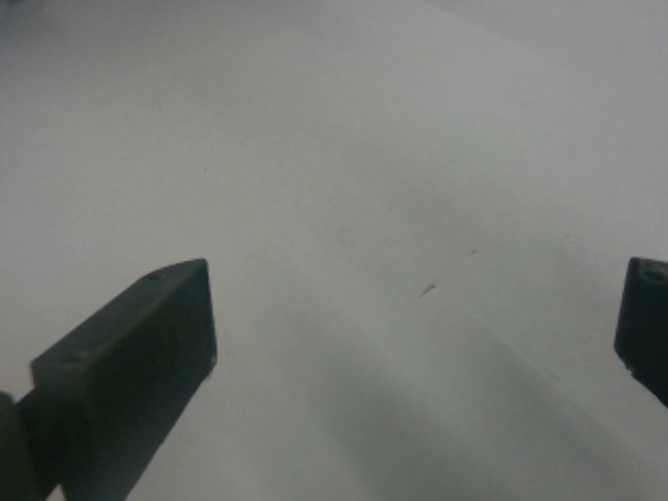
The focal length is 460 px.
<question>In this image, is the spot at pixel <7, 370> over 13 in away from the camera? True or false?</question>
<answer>false</answer>
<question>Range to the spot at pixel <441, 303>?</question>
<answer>0.134 m</answer>
